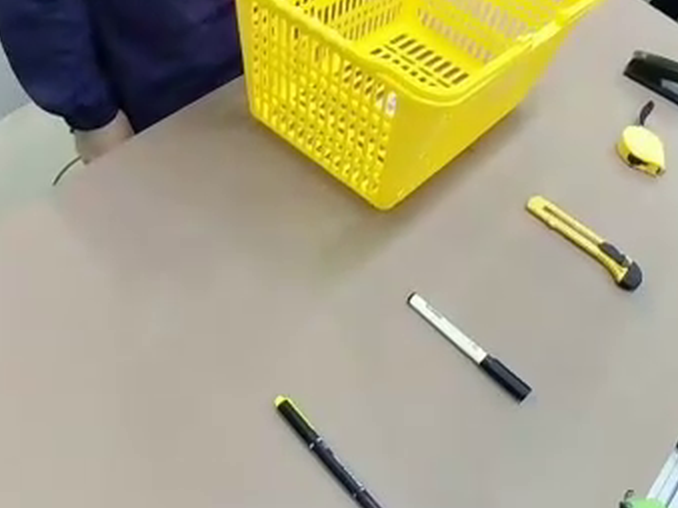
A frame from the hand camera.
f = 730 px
the basket @ [411, 29] camera depth:
89.0cm
the point at [237, 493] camera range:
51.9cm
the point at [401, 343] / the basket @ [411, 29] distance:
45.3cm
larger camera distance the point at [177, 501] or the point at [575, 95]:
the point at [575, 95]
